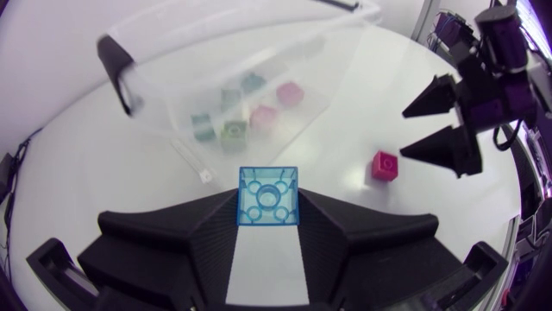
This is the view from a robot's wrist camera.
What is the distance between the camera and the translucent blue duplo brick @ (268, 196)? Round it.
Looks like 10 cm.
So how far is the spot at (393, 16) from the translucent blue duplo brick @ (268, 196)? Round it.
Somewhere around 119 cm.
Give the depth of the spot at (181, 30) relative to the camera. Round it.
It's 19 cm away.
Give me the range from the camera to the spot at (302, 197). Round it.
Close to 9 cm.
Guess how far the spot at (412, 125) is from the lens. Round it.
It's 29 cm away.
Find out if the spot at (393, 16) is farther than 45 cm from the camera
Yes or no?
Yes.
